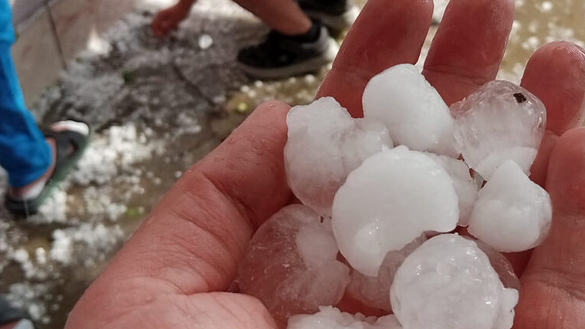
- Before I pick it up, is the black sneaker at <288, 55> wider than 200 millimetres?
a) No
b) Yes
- a
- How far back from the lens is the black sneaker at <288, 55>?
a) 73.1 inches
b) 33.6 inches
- a
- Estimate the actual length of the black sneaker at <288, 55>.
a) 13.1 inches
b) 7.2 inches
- b
